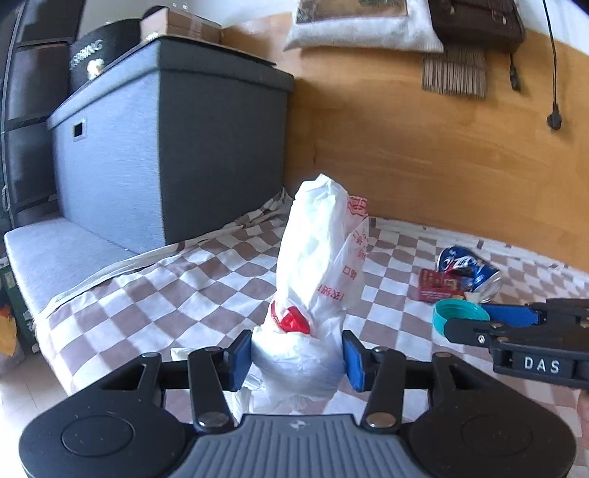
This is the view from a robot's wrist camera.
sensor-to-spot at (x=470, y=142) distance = 46.8 cm
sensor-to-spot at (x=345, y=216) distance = 15.2 cm
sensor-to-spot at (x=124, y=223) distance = 46.5 cm
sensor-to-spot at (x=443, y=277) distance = 36.1 cm
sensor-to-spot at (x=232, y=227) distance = 52.7 cm
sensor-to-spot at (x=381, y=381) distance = 7.3 cm
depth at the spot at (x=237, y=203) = 54.2 cm
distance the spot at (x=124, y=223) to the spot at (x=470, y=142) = 68.7 cm
